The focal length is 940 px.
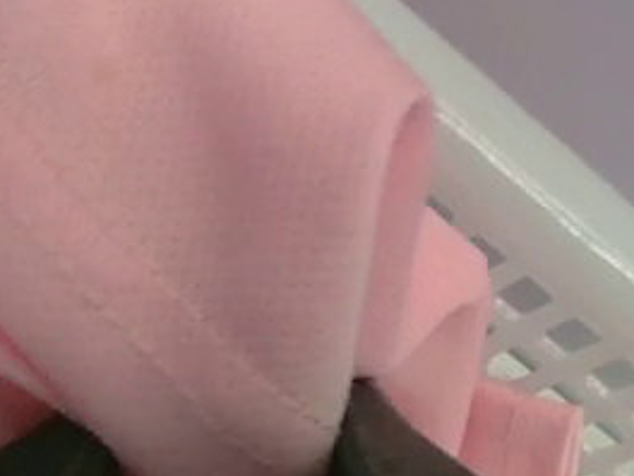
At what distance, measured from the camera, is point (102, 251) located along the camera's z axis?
0.326 feet

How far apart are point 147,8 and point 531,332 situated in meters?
0.083

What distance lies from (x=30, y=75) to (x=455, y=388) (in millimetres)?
78

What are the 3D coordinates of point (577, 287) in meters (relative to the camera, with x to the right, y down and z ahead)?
(0.039, 0.007, 0.143)

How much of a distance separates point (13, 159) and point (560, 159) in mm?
82

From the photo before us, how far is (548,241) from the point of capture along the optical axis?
0.140m

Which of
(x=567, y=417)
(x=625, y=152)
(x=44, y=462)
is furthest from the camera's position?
(x=625, y=152)

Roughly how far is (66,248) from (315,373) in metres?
0.030

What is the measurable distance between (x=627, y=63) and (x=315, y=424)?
168 mm

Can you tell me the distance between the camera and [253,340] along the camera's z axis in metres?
0.102

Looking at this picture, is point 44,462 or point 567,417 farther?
point 567,417

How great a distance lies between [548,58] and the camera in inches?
9.63

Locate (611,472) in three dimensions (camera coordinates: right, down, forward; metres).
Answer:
(0.052, 0.041, 0.168)

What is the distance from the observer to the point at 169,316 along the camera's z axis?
101mm

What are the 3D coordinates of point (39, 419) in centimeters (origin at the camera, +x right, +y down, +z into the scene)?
(-3.5, 2.3, 11.9)

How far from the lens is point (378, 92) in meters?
0.108

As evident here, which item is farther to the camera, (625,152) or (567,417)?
(625,152)

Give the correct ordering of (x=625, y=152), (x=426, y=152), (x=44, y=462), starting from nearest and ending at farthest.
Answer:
(x=44, y=462), (x=426, y=152), (x=625, y=152)

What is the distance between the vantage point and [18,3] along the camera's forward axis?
0.102 m

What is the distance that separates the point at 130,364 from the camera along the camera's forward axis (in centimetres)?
10.0

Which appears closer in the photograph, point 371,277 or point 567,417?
point 371,277

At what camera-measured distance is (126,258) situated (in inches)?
3.94
